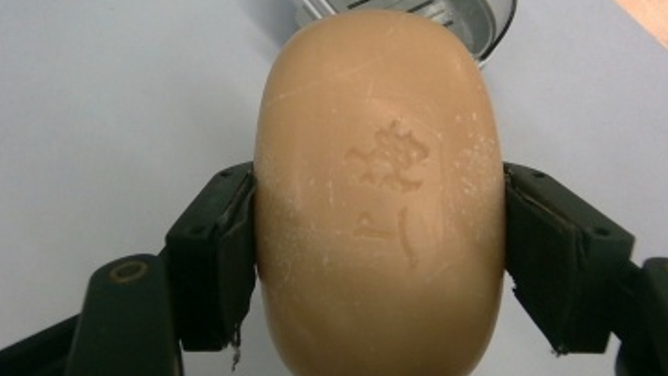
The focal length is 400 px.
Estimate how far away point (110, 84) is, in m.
0.218
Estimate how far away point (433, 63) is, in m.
0.078
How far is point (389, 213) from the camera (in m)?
0.071
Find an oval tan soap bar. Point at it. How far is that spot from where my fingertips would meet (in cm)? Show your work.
Where the fingertips would meet: at (375, 191), depth ≈ 11.2 cm
Oval tan soap bar: at (380, 202), depth ≈ 7.1 cm
Forward = object depth − fingertip depth = 7.1 − 11.2 = -4.1 cm
Right of the fingertips ≈ -0.2 cm
Down from the fingertips ≈ 0.0 cm
Distance = √(forward² + right² + down²) = √((-4.1)² + (-0.2)² + 0.0²) = 4.1 cm
